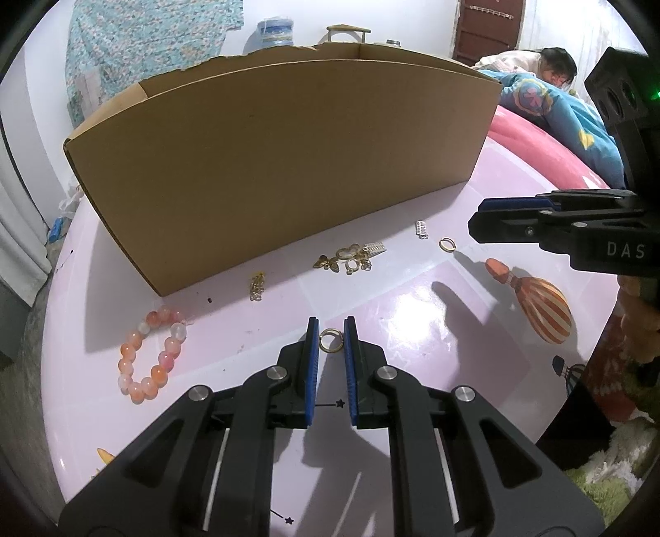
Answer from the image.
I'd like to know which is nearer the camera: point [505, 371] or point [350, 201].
point [505, 371]
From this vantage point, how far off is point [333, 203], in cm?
15.9
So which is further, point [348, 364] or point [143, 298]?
point [143, 298]
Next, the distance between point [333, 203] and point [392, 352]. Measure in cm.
9.7
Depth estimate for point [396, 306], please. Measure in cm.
14.2
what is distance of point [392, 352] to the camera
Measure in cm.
12.5
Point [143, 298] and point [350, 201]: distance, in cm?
15.7
